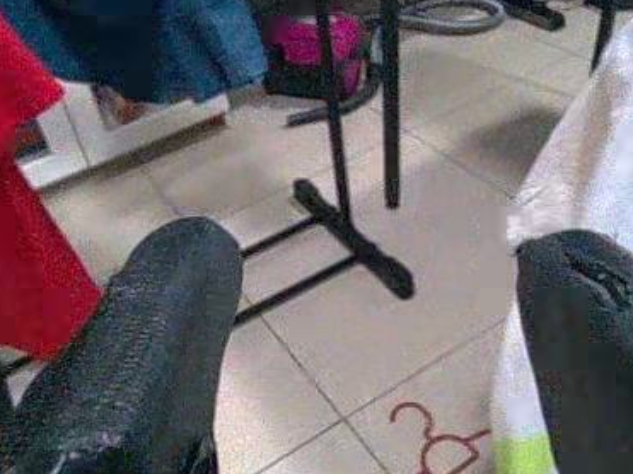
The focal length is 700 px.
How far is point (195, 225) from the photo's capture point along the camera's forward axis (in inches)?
4.08

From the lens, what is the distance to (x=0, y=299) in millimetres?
885

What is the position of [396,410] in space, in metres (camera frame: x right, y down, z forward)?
(0.115, 0.250, 1.012)

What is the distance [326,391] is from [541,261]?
976mm

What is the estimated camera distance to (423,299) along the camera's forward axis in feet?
3.78

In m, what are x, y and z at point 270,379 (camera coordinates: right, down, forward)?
(-0.071, 0.217, 1.067)

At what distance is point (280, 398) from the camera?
1040 mm

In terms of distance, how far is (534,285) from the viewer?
98 mm

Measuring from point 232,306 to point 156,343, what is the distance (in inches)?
1.70

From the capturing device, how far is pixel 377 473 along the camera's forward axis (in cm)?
95.1

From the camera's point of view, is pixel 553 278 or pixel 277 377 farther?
pixel 277 377

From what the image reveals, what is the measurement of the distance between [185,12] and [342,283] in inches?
22.29

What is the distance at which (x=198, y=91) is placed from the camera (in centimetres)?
84.9

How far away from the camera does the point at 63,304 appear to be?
2.862ft

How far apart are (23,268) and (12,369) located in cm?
37.9

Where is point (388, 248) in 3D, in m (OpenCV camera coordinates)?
(0.127, 0.020, 1.250)

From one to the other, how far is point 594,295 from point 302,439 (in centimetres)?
95.7

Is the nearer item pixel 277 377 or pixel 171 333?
pixel 171 333

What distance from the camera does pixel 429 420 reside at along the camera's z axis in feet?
3.28

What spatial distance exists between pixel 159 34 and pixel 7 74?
231 mm
